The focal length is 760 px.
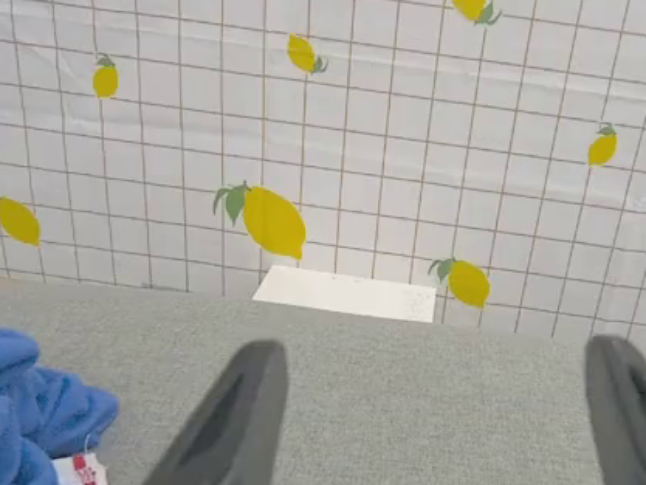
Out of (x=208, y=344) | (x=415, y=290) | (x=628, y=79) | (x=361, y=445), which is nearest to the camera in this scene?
(x=361, y=445)

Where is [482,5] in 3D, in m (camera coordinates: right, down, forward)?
(0.162, -0.239, 0.783)

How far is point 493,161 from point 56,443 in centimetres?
63.8

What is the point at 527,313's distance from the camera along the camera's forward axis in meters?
0.900

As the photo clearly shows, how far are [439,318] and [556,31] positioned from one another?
35.5 cm

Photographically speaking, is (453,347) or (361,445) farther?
(453,347)

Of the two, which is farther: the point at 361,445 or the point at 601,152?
the point at 601,152

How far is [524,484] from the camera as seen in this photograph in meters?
0.307

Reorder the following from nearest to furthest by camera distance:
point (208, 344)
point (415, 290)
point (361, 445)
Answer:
point (361, 445) < point (208, 344) < point (415, 290)

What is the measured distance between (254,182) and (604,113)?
39.7 centimetres

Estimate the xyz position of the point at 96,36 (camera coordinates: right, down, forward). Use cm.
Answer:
(-24.1, -22.0, 87.4)

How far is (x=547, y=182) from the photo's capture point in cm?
84.0

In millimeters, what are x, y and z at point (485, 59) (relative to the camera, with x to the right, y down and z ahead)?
(170, -190, 803)

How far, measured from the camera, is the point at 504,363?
1.319 feet

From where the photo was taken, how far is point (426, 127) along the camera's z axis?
2.764 ft

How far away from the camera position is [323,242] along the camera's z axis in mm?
919

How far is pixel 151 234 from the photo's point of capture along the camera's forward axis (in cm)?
95.9

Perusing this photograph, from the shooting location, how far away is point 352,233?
0.907 m

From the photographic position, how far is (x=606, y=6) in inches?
29.96

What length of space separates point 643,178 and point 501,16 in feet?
0.770

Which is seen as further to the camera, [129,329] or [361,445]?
[129,329]

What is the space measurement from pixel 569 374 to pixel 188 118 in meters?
0.606

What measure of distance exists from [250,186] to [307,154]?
81 millimetres
